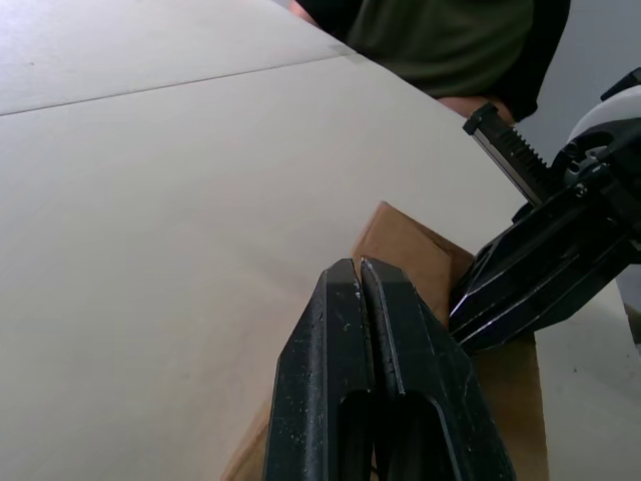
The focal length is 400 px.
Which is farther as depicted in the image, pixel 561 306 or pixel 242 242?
pixel 242 242

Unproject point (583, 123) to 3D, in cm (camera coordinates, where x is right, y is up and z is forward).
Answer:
(9.8, 4.3, 14.6)

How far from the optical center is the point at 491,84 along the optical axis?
79.7 cm

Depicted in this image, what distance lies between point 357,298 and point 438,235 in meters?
0.079

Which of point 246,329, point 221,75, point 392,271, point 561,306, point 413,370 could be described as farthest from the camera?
point 221,75

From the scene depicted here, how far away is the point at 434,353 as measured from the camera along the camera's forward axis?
63 millimetres

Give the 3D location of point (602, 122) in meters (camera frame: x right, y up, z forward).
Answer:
(0.098, 0.041, 0.136)

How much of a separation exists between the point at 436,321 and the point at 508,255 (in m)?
0.066

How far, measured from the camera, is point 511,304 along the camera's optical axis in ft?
0.380

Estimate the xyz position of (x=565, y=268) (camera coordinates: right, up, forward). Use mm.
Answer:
(75, -9, 120)

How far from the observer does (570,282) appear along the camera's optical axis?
4.66 inches

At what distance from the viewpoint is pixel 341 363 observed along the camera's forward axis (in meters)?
0.060

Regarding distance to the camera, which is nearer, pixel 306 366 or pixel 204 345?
pixel 306 366

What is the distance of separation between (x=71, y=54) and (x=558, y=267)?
33.3 centimetres

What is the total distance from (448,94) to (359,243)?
2.550ft

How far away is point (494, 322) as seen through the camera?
11.6 cm

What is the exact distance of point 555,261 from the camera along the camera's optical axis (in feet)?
0.397

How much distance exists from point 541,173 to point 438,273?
5.8cm

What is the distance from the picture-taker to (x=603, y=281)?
12.1 cm

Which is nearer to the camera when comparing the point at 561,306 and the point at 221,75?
the point at 561,306

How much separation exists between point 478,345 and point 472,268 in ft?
0.085

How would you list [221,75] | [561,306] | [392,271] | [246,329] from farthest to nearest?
[221,75] > [246,329] > [561,306] > [392,271]

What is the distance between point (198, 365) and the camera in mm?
146
